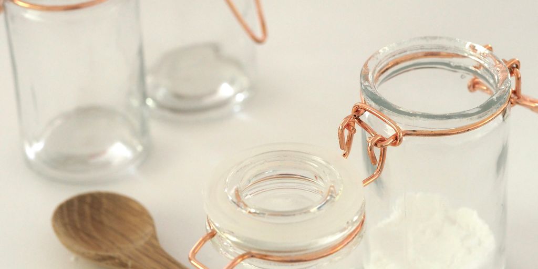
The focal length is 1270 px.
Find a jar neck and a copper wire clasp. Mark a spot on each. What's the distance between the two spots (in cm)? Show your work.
Jar neck: at (436, 61), depth ≈ 41.2 cm
Copper wire clasp: at (371, 139), depth ≈ 37.7 cm
Gap in the image plane ≈ 3.5 cm
Depth gap = 41.2 - 37.7 = 3.5 cm
Total distance = √(gap in the image plane² + depth gap²) = √(3.5² + 3.5²) = 4.9 cm
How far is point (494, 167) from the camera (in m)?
0.396
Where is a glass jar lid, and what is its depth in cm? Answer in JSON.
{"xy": [284, 200], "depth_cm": 37.4}
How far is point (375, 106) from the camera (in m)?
0.382
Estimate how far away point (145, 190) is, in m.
0.498
